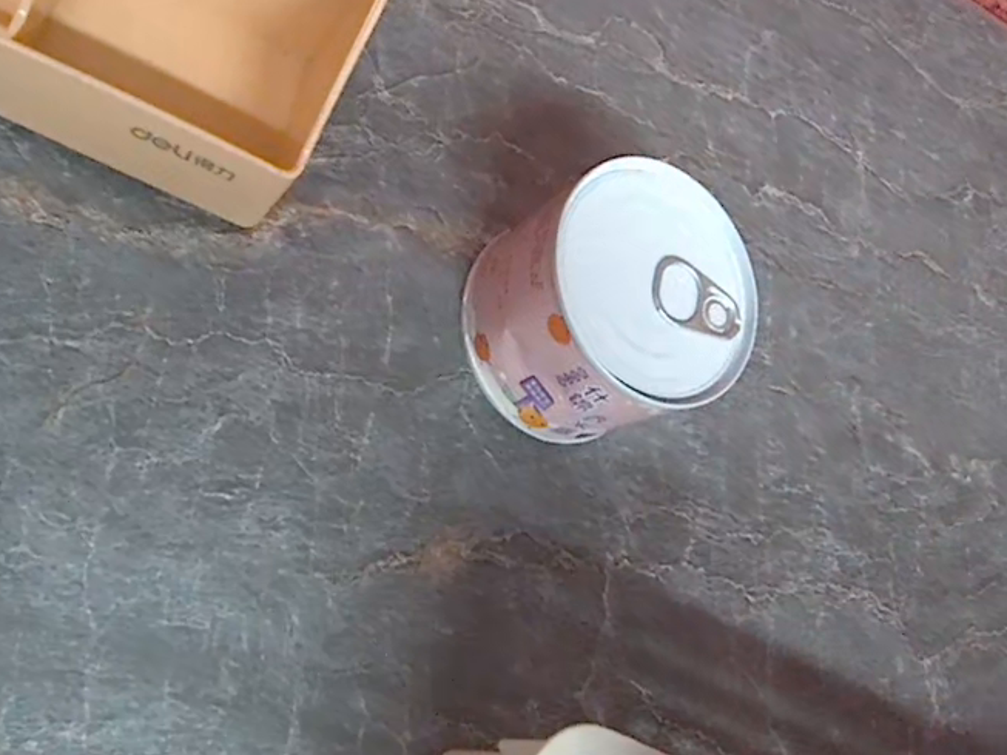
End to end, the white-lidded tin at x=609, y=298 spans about 9.5 centimeters.
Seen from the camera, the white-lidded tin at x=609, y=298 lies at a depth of 31.1 centimeters.
